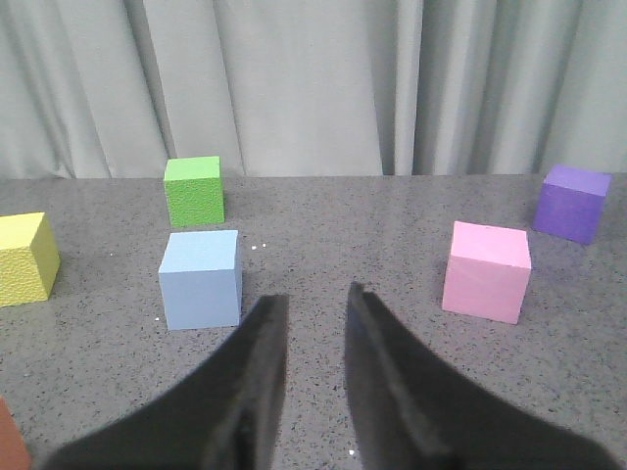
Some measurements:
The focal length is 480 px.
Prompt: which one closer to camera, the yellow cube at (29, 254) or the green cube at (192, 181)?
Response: The yellow cube.

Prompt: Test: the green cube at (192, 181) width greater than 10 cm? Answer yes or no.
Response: No.

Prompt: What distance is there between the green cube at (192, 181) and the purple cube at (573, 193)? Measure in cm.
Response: 40.7 cm.

